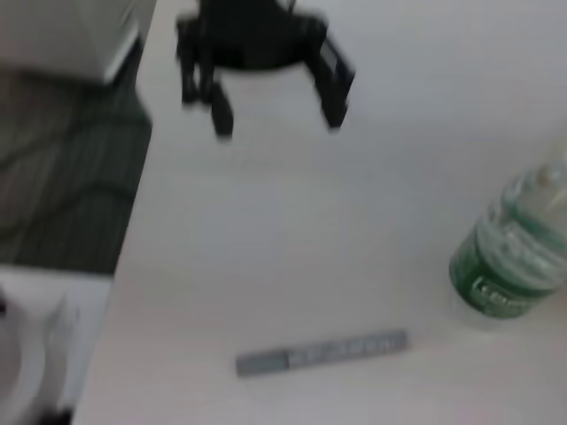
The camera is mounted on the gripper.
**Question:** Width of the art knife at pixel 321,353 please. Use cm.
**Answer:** 1.4 cm

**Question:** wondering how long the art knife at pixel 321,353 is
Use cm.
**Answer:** 11.5 cm

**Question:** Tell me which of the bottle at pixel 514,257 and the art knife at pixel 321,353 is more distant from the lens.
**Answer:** The art knife

